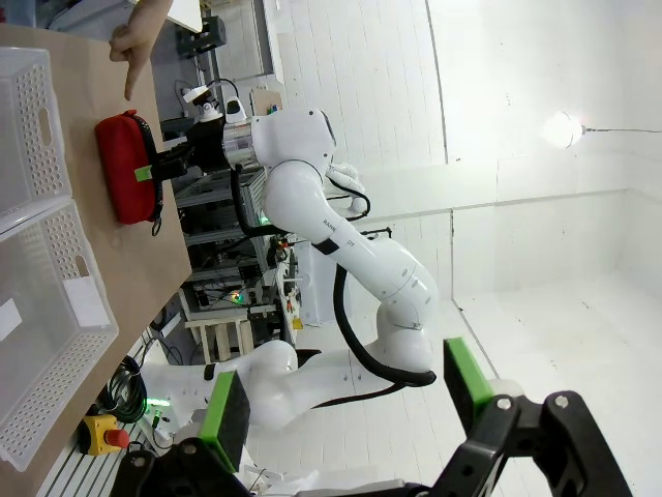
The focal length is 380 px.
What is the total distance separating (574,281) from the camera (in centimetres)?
464.2

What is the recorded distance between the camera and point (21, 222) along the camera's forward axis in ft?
1.060

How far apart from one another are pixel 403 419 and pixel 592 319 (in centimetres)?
274.2

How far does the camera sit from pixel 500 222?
4471 mm

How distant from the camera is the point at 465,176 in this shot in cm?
427.1

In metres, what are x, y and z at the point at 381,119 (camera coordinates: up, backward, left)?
(1.528, -4.064, -0.563)

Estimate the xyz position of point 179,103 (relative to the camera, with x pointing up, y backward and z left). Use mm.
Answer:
(1374, -3040, 1383)

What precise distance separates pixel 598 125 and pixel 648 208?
137.9cm

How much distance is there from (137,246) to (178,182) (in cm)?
228.6

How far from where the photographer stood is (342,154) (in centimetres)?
425.4

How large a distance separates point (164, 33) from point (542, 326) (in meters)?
5.057

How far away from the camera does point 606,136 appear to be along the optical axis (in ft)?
12.695

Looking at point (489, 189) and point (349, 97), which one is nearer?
point (349, 97)

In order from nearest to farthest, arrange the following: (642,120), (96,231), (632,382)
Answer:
(96,231)
(632,382)
(642,120)

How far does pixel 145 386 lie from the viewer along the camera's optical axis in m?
0.785

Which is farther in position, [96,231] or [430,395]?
[430,395]

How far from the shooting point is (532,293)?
4.621 metres

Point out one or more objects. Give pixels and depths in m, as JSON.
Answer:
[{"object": "pouch", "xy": [118, 171], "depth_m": 0.593}, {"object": "baskets", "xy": [40, 136], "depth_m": 0.377}]
